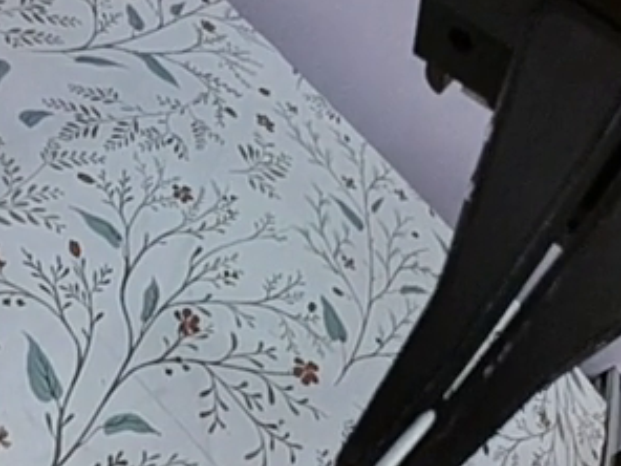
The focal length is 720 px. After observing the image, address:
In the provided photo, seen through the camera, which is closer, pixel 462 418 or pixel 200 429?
pixel 462 418

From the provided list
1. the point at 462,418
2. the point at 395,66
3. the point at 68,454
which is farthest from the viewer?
the point at 395,66

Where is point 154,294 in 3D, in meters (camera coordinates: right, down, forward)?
(-0.080, 0.031, 0.357)

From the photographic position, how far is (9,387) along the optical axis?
0.902ft

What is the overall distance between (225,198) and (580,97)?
13.98 inches

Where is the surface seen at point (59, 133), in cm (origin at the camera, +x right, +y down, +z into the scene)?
(-14.0, -5.7, 38.3)

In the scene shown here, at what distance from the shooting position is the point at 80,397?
0.965 ft

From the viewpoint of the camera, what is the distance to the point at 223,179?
1.479ft

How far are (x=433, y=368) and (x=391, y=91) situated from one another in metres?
0.57

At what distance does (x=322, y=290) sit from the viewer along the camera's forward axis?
446mm

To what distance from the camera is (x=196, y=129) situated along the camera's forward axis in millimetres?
465

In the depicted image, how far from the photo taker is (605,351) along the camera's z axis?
0.67m

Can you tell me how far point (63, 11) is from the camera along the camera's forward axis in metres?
0.45

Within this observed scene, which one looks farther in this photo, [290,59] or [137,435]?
[290,59]

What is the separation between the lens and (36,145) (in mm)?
365

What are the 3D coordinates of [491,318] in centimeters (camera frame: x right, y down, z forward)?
(2.6, 1.2, 9.9)

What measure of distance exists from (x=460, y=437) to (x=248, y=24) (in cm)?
55.7

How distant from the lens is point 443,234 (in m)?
0.60

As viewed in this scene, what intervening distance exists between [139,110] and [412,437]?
1.243 feet

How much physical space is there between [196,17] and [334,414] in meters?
0.34

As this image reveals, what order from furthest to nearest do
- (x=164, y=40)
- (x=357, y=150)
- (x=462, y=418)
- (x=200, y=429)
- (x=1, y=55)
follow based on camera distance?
(x=357, y=150) > (x=164, y=40) > (x=1, y=55) > (x=200, y=429) > (x=462, y=418)

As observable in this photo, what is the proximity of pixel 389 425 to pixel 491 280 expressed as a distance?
0.03 m

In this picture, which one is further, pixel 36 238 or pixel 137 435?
pixel 36 238
